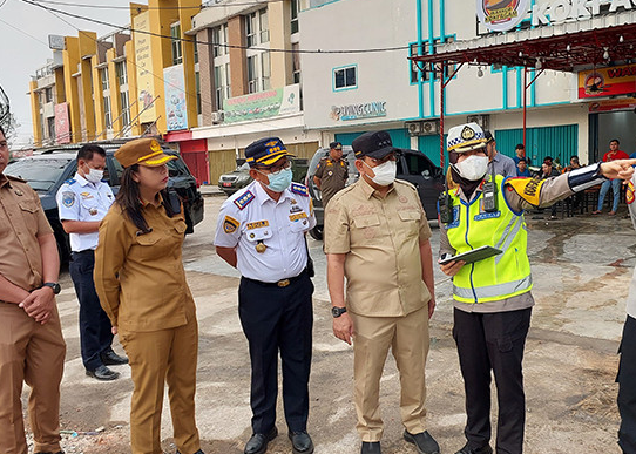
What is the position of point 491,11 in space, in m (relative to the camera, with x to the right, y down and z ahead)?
(3.29, -4.11, 10.69)

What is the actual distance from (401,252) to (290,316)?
0.75m

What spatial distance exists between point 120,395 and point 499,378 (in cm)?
284

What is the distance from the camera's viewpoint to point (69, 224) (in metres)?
4.59

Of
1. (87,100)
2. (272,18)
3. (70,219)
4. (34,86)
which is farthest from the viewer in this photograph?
(34,86)

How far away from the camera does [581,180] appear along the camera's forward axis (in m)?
2.51

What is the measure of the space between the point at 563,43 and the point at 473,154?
943cm

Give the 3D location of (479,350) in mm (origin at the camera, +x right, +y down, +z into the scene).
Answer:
(821, 627, 2854)

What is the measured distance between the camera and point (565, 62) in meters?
12.9

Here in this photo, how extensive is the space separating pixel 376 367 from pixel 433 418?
30.4 inches

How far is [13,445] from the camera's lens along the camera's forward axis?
2946 millimetres

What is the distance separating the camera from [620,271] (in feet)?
23.8

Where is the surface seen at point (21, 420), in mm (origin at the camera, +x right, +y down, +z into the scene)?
(-1519, 995, 3013)

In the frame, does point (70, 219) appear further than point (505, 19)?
No

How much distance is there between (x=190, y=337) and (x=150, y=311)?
307mm

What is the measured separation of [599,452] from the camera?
3010mm

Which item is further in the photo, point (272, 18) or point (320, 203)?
point (272, 18)

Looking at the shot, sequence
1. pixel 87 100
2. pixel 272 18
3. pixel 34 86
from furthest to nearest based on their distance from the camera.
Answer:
pixel 34 86, pixel 87 100, pixel 272 18

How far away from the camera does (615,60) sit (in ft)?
42.7

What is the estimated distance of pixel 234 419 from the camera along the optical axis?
3767 millimetres

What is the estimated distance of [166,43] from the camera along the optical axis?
32009mm

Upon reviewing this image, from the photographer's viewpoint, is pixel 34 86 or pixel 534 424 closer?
pixel 534 424

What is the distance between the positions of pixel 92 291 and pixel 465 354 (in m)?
3.10
